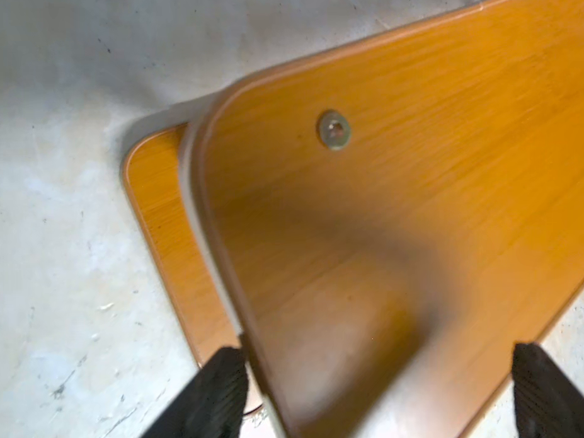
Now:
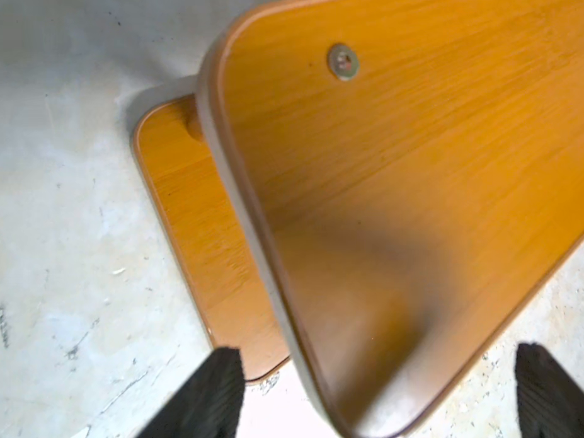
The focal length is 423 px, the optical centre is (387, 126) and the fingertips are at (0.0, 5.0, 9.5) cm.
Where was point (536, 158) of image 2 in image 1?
[535, 208]
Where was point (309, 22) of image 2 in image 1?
[298, 90]
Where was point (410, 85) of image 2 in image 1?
[404, 146]
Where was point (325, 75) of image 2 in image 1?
[315, 146]
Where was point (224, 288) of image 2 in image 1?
[216, 321]
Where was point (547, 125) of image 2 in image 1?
[547, 172]
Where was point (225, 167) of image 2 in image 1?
[205, 256]
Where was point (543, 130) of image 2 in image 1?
[543, 177]
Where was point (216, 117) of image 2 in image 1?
[197, 201]
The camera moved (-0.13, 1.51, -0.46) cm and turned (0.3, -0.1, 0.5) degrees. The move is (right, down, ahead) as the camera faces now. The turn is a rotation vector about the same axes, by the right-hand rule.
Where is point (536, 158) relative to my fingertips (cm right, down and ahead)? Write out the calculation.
In image 1: (535, 208)
Lens distortion: small
Corrected for the turn = (535, 208) rotated by (-0.3, 0.1, -0.5) degrees = (537, 209)
Parallax in y = 209 - 158 = 51 px
Pixels from centre = 209 - 126 = 83 px
Depth = (focal length · move down - pixels from centre · move ahead) / parallax = (423 · 1.51 - 83 · (-0.46)) / 51 = (638.73 - (-38.18)) / 51 = 676.91 / 51 = 13.3 cm
Right of the camera = (x - centre x) · depth / focal length = (536 - 387) · 13.3 / 423 = 4.7 cm
Down from the camera = (y - centre y) · depth / focal length = (158 - 126) · 13.3 / 423 = 1.0 cm
Offset = (right, down, depth) - fingertips = (4.7, 1.0, 13.3) - (0.0, 5.0, 9.5) = (4.7, -4.0, 3.8) cm
Between the fingers? no
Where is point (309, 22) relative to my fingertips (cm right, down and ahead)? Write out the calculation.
In image 1: (298, 90)
Lens distortion: small
Corrected for the turn = (298, 90) rotated by (-0.3, 0.1, -0.5) degrees = (299, 93)
Parallax in y = 93 - 22 = 71 px
Pixels from centre = 93 - 126 = -33 px
Depth = (focal length · move down - pixels from centre · move ahead) / parallax = (423 · 1.51 - (-33) · (-0.46)) / 71 = (638.73 - 15.18) / 71 = 623.55 / 71 = 8.8 cm
Right of the camera ≈ -1.6 cm
Down from the camera ≈ -2.0 cm
Offset = (right, down, depth) - fingertips = (-1.6, -2.0, 8.8) - (0.0, 5.0, 9.5) = (-1.6, -7.0, -0.7) cm
Between the fingers? no
